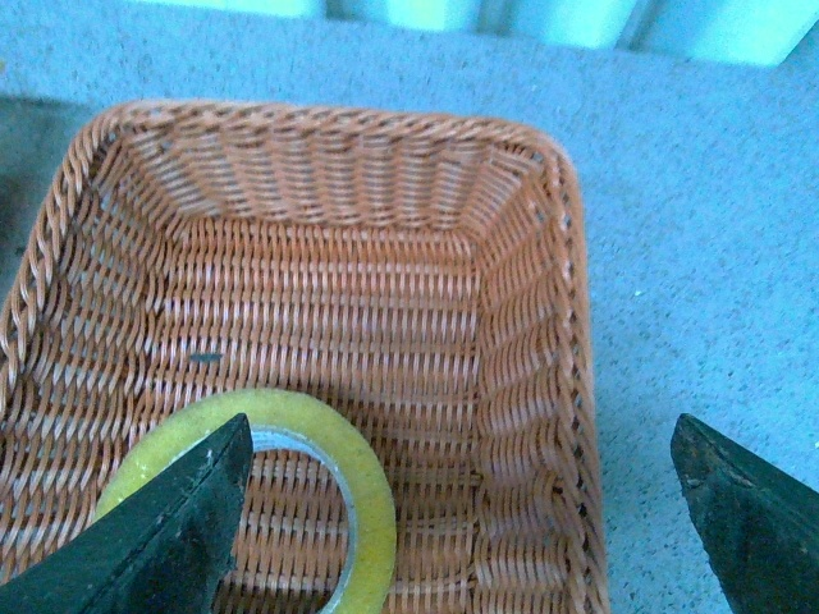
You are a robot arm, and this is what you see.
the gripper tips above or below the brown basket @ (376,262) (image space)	below
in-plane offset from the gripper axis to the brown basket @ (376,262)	left: 27 mm, down: 47 mm
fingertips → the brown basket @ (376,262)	188 mm
